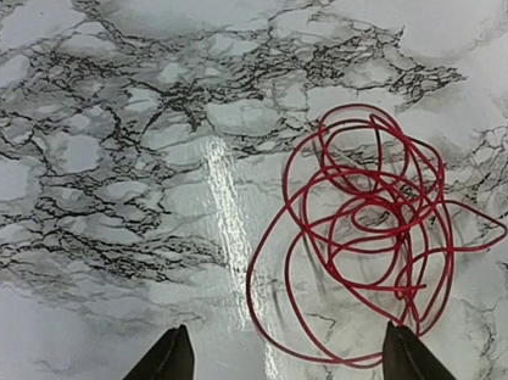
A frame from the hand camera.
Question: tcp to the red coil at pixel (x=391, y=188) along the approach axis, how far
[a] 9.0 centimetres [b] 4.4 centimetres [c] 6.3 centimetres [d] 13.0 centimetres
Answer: [d]

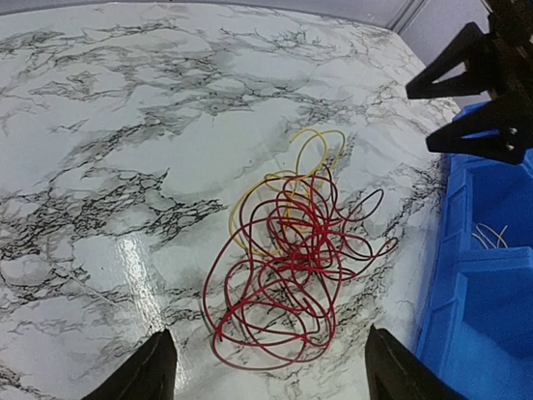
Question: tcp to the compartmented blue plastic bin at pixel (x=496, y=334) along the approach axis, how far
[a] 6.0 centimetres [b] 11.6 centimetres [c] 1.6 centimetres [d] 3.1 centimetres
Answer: [b]

